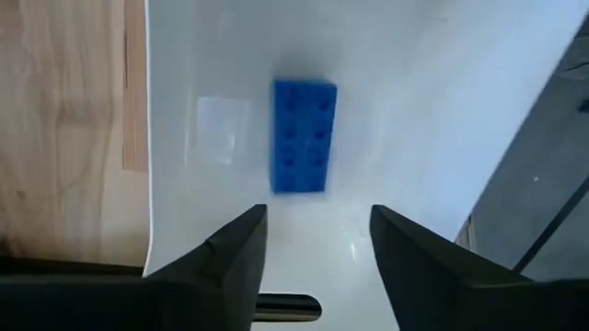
Seen from the camera, the white tray at pixel (x=442, y=110) lies at a depth of 18.7cm.
Going straight from the blue block at pixel (x=303, y=136) to the white tray at pixel (x=442, y=110) covers 9.2cm.
Looking through the camera, the spot at pixel (x=402, y=250) is about 8.1cm away.
